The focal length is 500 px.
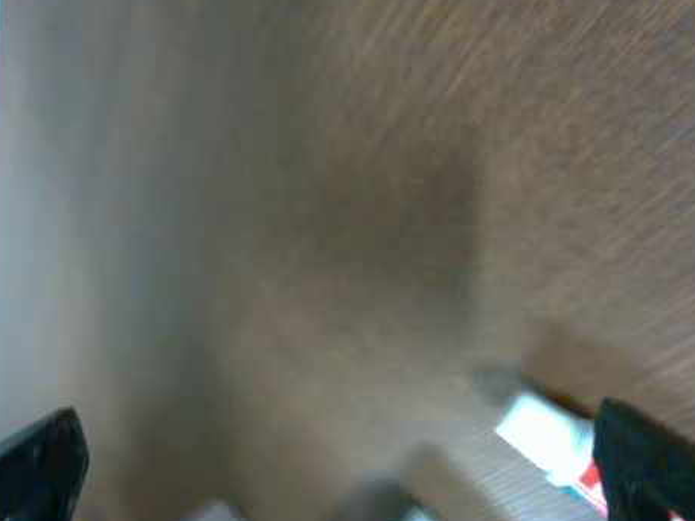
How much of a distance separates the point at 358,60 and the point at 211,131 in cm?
7.9

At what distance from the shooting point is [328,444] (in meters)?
0.234

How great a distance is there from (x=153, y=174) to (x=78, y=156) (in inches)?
2.72

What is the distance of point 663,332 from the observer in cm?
14.3

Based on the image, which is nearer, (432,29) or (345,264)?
(432,29)

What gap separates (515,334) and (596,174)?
57mm

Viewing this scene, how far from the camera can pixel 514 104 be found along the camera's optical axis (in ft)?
0.475

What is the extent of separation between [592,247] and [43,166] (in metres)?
0.313

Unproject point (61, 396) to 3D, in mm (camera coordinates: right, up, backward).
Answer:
(-235, -112, -393)

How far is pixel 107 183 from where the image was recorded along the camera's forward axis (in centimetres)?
26.6

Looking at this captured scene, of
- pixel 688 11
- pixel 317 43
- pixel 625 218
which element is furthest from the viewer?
pixel 317 43

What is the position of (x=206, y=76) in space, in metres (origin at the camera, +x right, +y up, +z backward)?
(-0.059, 0.077, -0.204)

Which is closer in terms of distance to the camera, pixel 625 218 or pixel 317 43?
pixel 625 218

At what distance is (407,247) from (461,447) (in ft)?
0.265

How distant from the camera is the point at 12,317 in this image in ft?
1.334

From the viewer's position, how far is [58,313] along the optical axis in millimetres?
351

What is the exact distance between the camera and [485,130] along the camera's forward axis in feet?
0.497

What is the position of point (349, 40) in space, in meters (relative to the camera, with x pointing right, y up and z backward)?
(0.001, 0.074, -0.165)

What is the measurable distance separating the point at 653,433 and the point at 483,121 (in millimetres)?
99

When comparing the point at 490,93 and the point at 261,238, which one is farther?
the point at 261,238

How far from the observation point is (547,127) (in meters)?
0.142

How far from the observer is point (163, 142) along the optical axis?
231 mm

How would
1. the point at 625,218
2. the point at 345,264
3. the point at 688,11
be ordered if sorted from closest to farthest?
the point at 688,11 < the point at 625,218 < the point at 345,264
